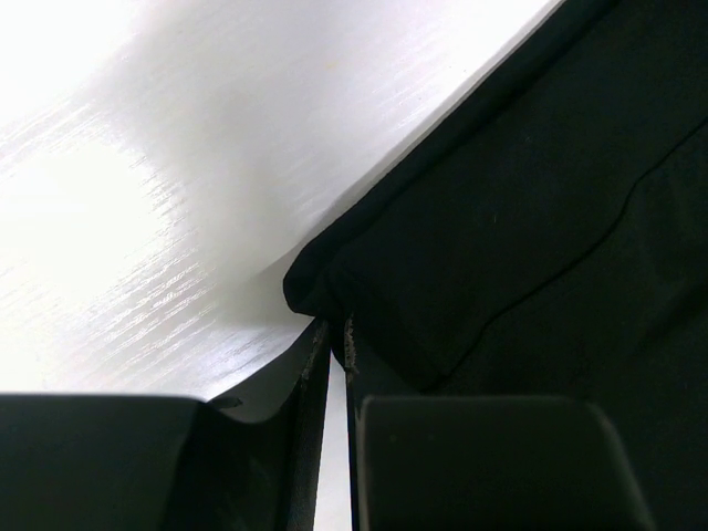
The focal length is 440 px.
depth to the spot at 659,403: 20.0cm
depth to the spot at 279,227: 13.6cm
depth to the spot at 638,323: 18.4cm
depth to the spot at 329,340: 14.7cm
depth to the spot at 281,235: 13.7cm
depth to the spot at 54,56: 10.4cm
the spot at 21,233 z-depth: 11.7cm
